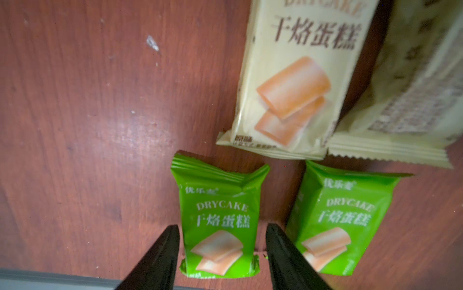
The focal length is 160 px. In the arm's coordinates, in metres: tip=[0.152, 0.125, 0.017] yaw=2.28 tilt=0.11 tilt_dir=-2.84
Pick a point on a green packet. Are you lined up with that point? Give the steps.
Green packet: at (218, 220)
Spot straight below the gripper: (226, 236)
Gap right in the image ≈ -0.005 m
Gap up in the image ≈ 0.016 m
Image right, in the arm's axes = (cos(yaw), sin(yaw)) = (cos(2.28), sin(2.28)) = (-0.651, 0.759)
Image up, in the arm's axes = (-sin(yaw), cos(yaw)) = (-0.759, -0.651)
Move = gap right · image right + gap up · image up = -0.005 · (-0.651, 0.759) + 0.016 · (-0.759, -0.651) = (-0.009, -0.014) m
Goal = tip + move = (0.152, 0.125) + (-0.009, -0.014) = (0.143, 0.111) m
Length of the move = √((-0.009)² + (-0.014)²) = 0.017 m
Lined up (within 0.02 m)? 0.017 < 0.02, so yes
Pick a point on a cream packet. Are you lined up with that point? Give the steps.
Cream packet: at (295, 82)
Spot straight below the gripper: (226, 236)
Gap right in the image ≈ 0.024 m
Gap up in the image ≈ 0.081 m
Image right, in the arm's axes = (cos(yaw), sin(yaw)) = (cos(2.28), sin(2.28)) = (-0.651, 0.759)
Image up, in the arm's axes = (-sin(yaw), cos(yaw)) = (-0.759, -0.651)
Move = gap right · image right + gap up · image up = 0.024 · (-0.651, 0.759) + 0.081 · (-0.759, -0.651) = (-0.077, -0.035) m
Goal = tip + move = (0.152, 0.125) + (-0.077, -0.035) = (0.075, 0.090) m
Length of the move = √((-0.077)² + (-0.035)²) = 0.085 m
Lined up (within 0.02 m)? 0.085 ≥ 0.02, so no
